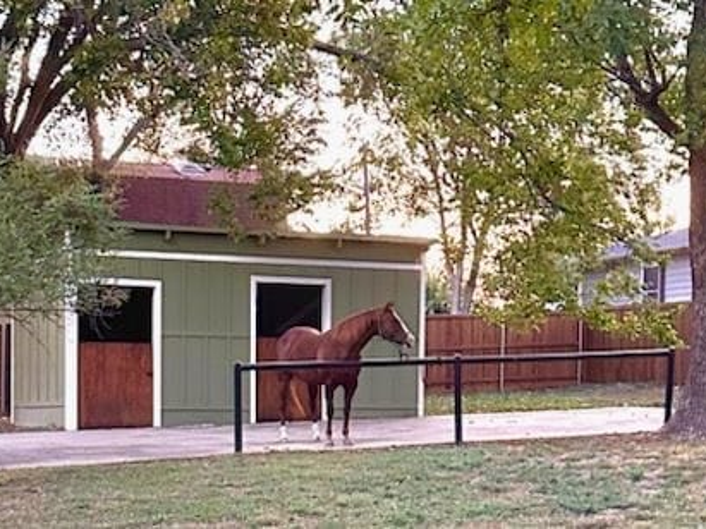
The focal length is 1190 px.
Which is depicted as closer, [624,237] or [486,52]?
[486,52]

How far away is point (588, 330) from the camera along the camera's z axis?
80.1 feet

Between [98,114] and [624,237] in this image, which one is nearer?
[624,237]

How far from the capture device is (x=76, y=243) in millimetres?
9044

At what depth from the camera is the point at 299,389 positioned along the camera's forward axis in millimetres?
15037

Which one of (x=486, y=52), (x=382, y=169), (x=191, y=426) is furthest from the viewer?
(x=382, y=169)

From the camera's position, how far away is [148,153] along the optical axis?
58.1 ft

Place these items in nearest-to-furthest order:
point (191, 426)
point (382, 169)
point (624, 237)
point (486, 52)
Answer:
point (486, 52), point (624, 237), point (191, 426), point (382, 169)

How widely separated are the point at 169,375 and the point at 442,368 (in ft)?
30.1

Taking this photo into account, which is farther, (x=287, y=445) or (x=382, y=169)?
(x=382, y=169)

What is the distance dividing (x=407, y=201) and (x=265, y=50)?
13910mm

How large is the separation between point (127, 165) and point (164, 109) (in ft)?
9.64

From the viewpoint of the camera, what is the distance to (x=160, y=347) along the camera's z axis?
14987 millimetres

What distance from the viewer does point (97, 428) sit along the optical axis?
14.5 metres

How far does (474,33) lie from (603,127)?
296 centimetres

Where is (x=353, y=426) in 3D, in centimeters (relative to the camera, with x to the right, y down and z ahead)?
(0, 188, 1383)

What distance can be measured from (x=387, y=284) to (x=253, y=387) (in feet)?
7.75

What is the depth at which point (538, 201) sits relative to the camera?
11.6 m

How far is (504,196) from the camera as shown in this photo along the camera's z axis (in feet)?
38.0

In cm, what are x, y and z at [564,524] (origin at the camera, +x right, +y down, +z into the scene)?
(114, 140, 640)

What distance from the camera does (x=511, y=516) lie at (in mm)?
6732

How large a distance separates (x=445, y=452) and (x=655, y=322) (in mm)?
3549

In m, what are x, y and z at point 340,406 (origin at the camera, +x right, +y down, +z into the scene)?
(-0.15, 1.82, 15.32)
